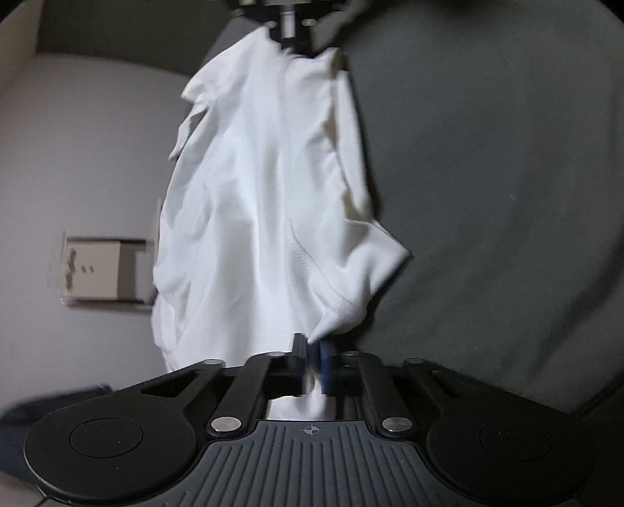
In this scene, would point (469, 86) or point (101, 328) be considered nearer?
point (469, 86)

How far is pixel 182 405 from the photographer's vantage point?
6.7 cm

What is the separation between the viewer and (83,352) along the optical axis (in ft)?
3.74

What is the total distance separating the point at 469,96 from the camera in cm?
9.1

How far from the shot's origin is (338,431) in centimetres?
6.1

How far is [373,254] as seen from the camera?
121mm

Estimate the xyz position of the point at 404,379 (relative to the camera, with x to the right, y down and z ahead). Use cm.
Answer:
(3.0, 3.5, 8.6)

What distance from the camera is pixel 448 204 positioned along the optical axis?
0.331 ft

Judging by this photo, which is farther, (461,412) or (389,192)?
(389,192)

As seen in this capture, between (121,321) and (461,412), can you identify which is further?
(121,321)

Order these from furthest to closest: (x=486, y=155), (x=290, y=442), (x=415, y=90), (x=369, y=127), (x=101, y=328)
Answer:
(x=101, y=328)
(x=369, y=127)
(x=415, y=90)
(x=486, y=155)
(x=290, y=442)

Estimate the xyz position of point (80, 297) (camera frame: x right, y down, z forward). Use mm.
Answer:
(-1203, 143, 1167)

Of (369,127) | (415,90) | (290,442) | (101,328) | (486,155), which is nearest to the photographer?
(290,442)

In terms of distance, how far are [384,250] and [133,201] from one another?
179.2 centimetres

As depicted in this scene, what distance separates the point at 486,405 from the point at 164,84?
251.4cm

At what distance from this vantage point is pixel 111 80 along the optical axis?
56.71 inches

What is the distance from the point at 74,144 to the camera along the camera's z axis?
1263mm

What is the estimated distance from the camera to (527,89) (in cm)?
7.1

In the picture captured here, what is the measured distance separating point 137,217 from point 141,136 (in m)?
0.60

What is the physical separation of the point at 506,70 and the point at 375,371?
0.13m

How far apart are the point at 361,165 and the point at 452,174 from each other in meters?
0.05

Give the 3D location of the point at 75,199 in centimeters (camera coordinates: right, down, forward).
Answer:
(-136.7, -41.3, 125.1)

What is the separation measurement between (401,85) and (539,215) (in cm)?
9.0
